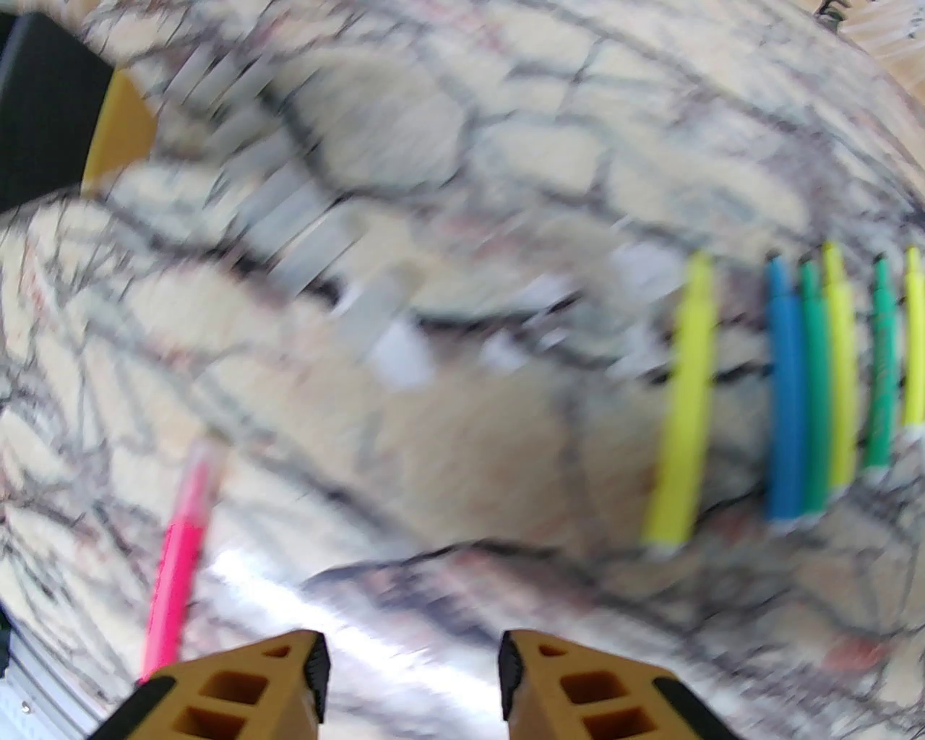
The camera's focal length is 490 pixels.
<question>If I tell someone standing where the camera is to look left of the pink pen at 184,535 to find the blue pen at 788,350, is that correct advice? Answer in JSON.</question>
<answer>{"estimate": "no"}</answer>
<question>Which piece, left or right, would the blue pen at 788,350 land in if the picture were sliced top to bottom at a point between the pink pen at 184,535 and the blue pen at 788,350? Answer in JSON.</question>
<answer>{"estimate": "right"}</answer>
